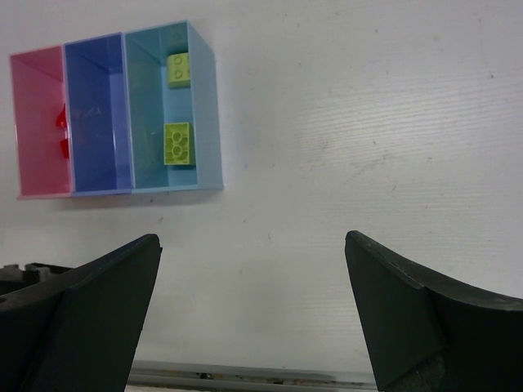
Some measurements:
How far to the left or right of where the gripper is pointing is the light blue bin at (157, 105)? Use a full sentence.
Answer: With respect to the gripper tips, the lateral displacement of the light blue bin at (157, 105) is 11.9 centimetres left.
Question for the scene: gripper goes 60 centimetres ahead in its facing direction — is the light blue bin at (157, 105) still beyond it?
Answer: no
